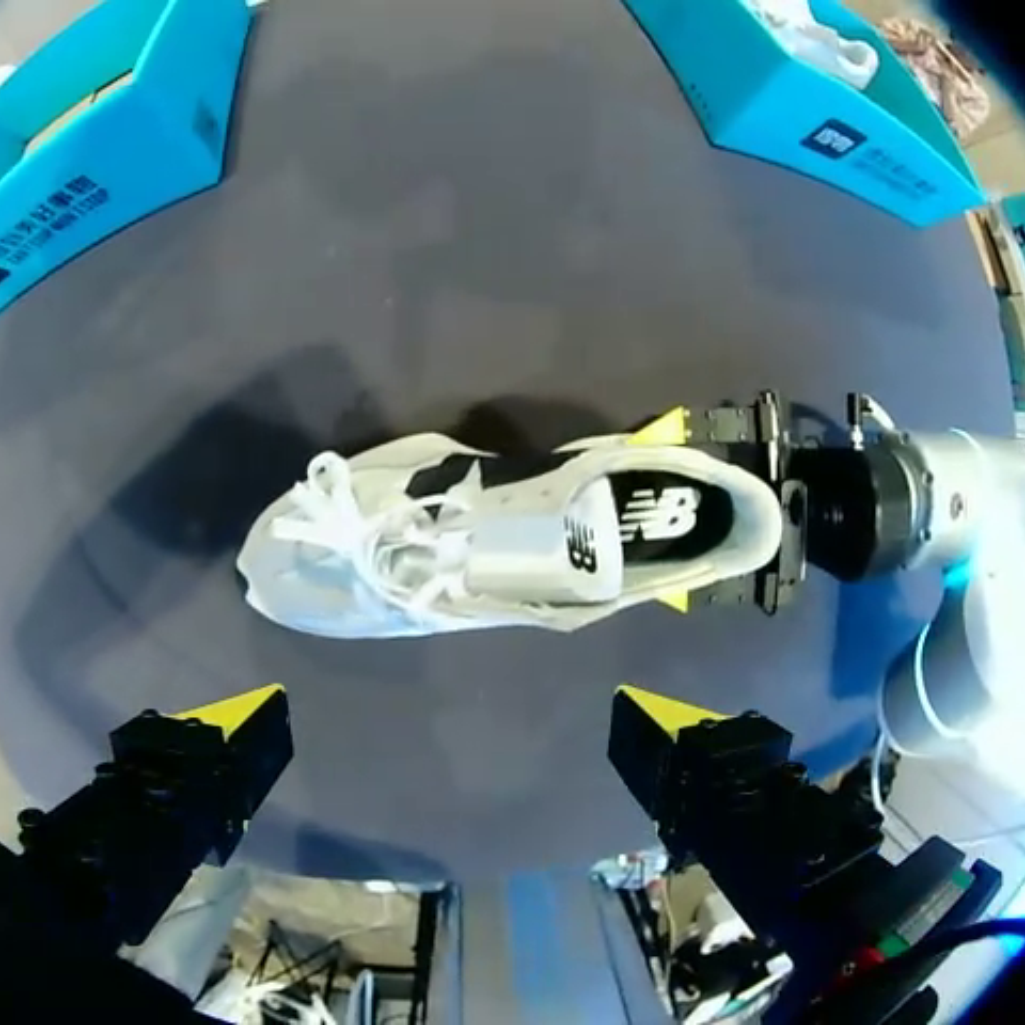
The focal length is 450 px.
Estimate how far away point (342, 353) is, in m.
0.270
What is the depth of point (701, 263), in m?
0.254
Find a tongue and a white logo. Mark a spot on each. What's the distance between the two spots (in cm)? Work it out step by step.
Tongue: pixel (530, 554), depth ≈ 18.6 cm
White logo: pixel (663, 517), depth ≈ 24.3 cm
Difference across the image ≈ 9.1 cm
Depth difference = 24.3 - 18.6 = 5.7 cm
Total distance = √(difference across the image² + depth difference²) = √(9.1² + 5.7²) = 10.7 cm
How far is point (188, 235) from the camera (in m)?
0.253
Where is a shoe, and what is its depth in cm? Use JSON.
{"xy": [417, 534], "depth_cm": 20.1}
